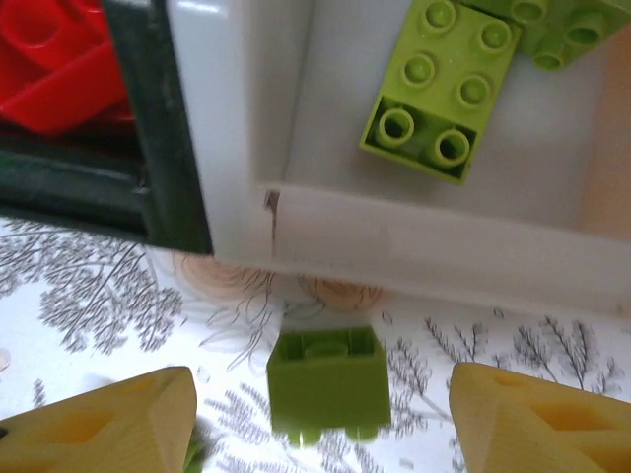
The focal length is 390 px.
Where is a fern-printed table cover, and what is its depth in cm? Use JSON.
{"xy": [100, 310], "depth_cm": 13.1}
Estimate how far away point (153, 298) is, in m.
0.131
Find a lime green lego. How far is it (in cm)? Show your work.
Location: (327, 376)
Opposite edges: (269, 391), (387, 381)
Apparent span = sqrt((387 - 269)^2 + (391 - 381)^2) = 118 px
Actual span: about 3.1 cm
Distance from the camera = focal length * actual span / apparent span = 390 * 3.1 / 118 = 10.2 cm
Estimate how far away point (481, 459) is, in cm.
7.8
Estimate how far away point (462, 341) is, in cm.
13.0
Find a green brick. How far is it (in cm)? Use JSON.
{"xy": [562, 29], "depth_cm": 10.5}
